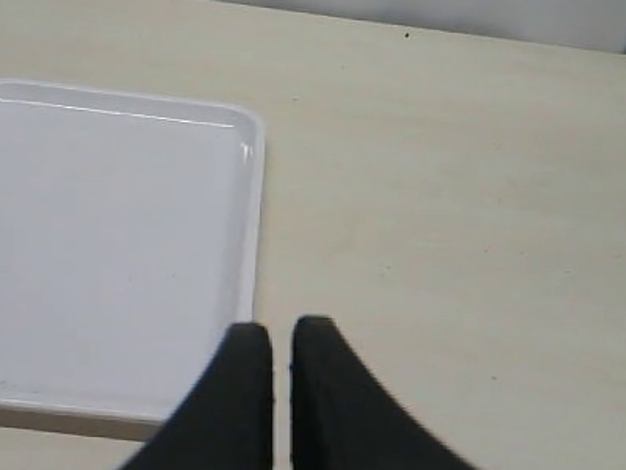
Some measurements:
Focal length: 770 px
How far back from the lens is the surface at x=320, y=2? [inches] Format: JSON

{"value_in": 27.3}

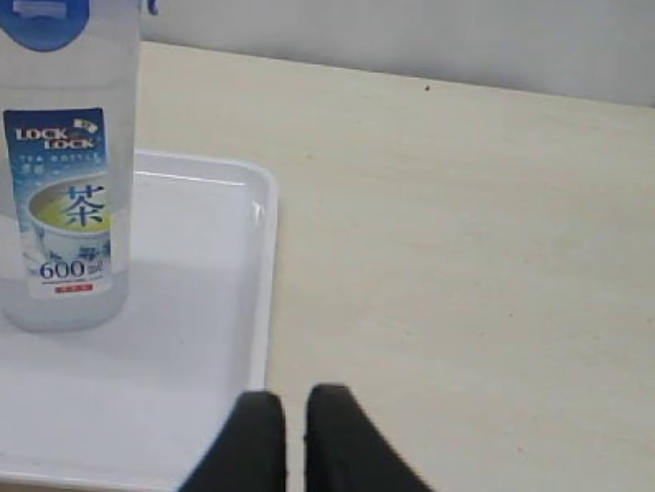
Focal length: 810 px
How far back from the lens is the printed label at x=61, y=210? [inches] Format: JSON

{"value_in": 13.1}

